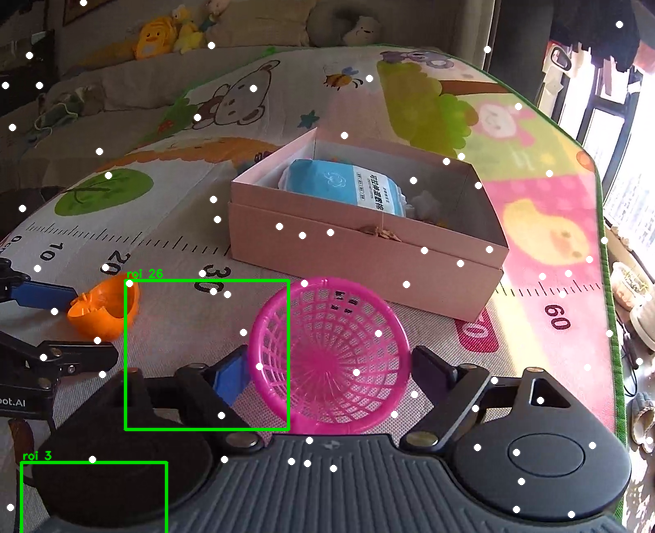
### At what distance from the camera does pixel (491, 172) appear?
0.387 meters.

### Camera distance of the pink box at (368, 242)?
0.195 meters.

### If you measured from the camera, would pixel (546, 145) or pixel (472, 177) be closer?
Pixel (472, 177).

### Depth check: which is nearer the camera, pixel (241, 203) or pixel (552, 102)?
Pixel (241, 203).

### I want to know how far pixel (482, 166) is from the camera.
0.395 meters.

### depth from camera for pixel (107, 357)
0.133 meters.

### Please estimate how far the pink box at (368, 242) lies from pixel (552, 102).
3.954 meters.

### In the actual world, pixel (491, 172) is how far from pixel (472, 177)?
0.125 meters.

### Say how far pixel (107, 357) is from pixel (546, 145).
0.587 meters.

